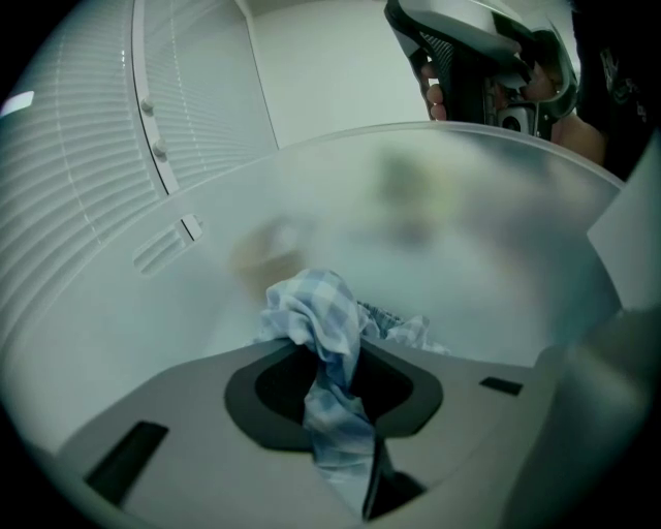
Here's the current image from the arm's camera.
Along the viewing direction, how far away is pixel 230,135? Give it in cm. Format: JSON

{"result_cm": 43.5}

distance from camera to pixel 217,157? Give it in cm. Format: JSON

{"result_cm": 37.2}

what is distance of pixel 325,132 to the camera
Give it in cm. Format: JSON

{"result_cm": 101.9}

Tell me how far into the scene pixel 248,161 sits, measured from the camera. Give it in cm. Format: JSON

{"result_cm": 58.0}

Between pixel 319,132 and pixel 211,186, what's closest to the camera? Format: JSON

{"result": "pixel 211,186"}

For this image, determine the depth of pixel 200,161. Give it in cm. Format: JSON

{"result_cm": 30.3}

